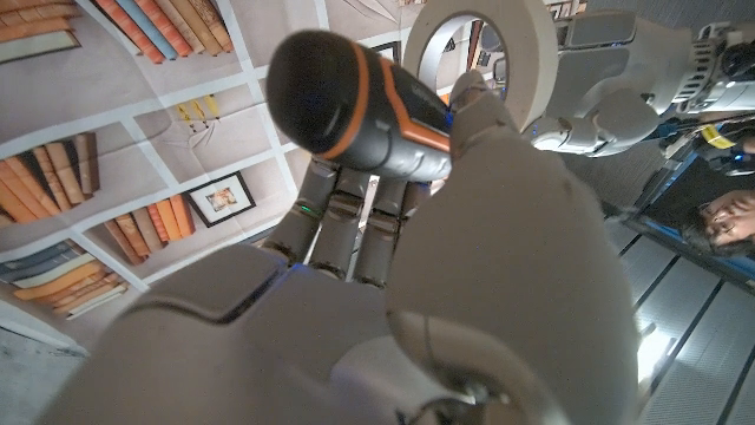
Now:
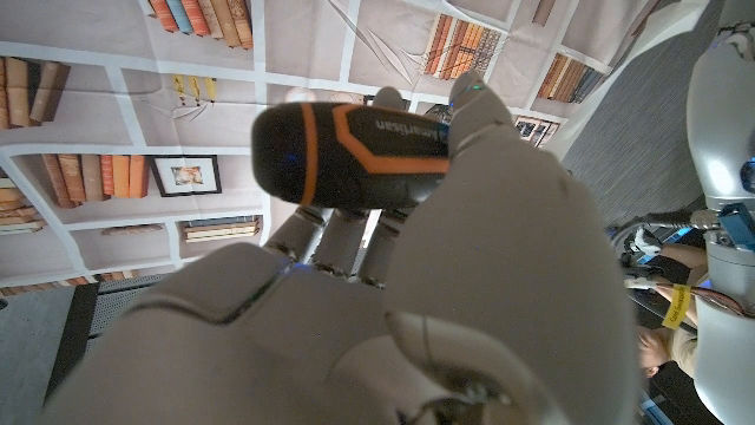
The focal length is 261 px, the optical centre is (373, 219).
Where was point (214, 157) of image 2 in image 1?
[237, 173]
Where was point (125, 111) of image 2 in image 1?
[151, 157]
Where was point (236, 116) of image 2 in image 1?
[243, 124]
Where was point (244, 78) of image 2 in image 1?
[237, 83]
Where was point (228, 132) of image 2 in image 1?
[241, 143]
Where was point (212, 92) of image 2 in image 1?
[215, 109]
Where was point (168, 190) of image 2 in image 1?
[210, 219]
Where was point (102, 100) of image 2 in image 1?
[129, 154]
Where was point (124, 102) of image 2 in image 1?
[147, 148]
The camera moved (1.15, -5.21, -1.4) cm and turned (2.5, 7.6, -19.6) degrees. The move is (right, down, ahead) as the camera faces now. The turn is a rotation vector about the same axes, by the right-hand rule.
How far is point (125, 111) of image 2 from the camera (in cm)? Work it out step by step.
Match in image 1: (151, 157)
Lens distortion: small, but non-square pixels can throw off triangulation
Depth by eye ≈ 41.1 cm
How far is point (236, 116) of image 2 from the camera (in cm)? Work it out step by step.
Match in image 1: (243, 124)
Lens distortion: small, but non-square pixels can throw off triangulation
Depth by eye ≈ 47.4 cm
